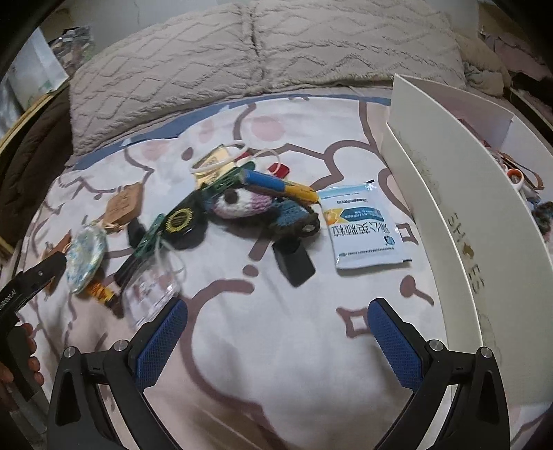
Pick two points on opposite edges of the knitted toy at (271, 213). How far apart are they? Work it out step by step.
Real size: about 9.6 cm
Edge pixels: (211, 199), (320, 225)
Size in pixels = sqrt((320 - 211)^2 + (225 - 199)^2) = 112 px
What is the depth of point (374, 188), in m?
0.205
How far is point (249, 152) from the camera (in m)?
0.258
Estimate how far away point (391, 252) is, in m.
0.160
